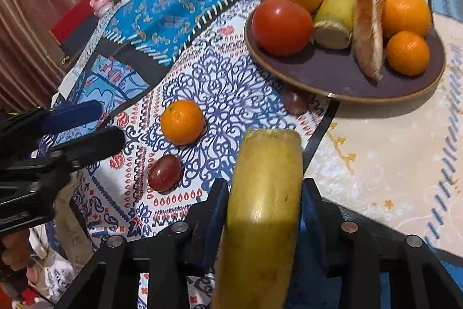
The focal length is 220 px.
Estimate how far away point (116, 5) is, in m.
0.292
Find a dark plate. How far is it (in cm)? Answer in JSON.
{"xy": [344, 80], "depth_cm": 15.7}
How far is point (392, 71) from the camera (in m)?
0.155
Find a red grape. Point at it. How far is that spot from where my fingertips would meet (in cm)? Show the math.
Where the fingertips would meet: at (264, 192), depth ≈ 12.9 cm
Red grape: at (164, 173), depth ≈ 13.7 cm
Forward = object depth − fingertip depth = 13.7 − 12.9 = 0.8 cm
Right of the fingertips ≈ -6.7 cm
Down from the fingertips ≈ -0.8 cm
Distance = √(forward² + right² + down²) = √(0.8² + (-6.7)² + (-0.8)²) = 6.8 cm
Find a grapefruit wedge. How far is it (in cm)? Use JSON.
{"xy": [371, 7], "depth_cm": 12.3}
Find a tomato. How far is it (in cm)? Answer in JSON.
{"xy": [282, 26], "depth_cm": 14.9}
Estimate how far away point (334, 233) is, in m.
0.074
